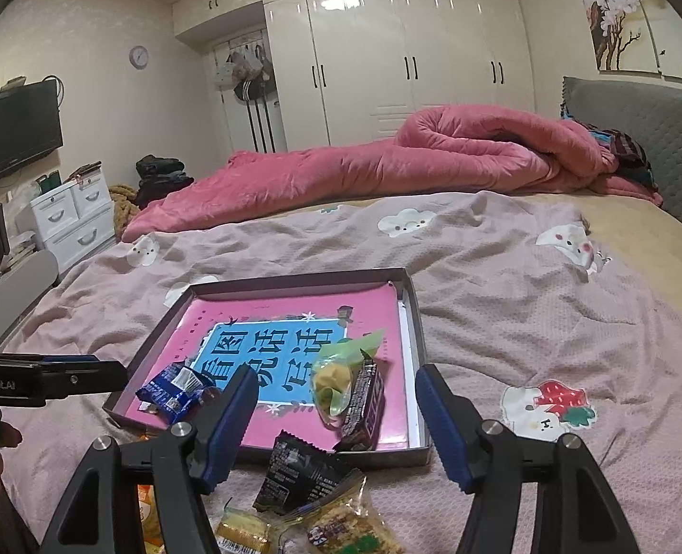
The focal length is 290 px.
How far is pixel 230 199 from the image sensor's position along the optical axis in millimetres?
712

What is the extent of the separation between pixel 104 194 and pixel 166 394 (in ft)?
5.439

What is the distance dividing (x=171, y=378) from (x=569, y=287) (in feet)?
1.438

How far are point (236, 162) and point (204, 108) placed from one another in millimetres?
2029

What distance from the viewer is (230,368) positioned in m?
0.276

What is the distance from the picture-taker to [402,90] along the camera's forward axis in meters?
2.123

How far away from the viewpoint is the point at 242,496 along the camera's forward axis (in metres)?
0.159

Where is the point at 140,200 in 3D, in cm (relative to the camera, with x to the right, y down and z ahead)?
(-131.5, -52.7, 155.7)

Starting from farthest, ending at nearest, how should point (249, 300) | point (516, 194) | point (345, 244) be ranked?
point (516, 194)
point (345, 244)
point (249, 300)

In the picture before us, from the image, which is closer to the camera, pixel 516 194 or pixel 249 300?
pixel 249 300

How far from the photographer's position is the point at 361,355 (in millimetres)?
233

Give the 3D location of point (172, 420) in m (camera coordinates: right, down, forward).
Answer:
(-0.149, 0.124, 0.204)

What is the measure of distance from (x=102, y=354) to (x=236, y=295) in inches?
9.03

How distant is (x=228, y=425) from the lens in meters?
0.080

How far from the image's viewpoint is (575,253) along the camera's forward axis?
0.312 meters

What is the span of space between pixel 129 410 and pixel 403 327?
0.308 m

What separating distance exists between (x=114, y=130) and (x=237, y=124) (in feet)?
5.461

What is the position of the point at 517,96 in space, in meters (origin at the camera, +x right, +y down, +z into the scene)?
(1.604, -1.685, 1.945)

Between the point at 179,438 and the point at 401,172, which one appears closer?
the point at 179,438

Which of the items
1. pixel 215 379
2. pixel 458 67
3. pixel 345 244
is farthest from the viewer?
pixel 458 67

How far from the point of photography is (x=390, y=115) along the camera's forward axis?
226.5cm

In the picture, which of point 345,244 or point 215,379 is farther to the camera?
point 345,244

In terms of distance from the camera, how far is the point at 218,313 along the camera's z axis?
14.31 inches
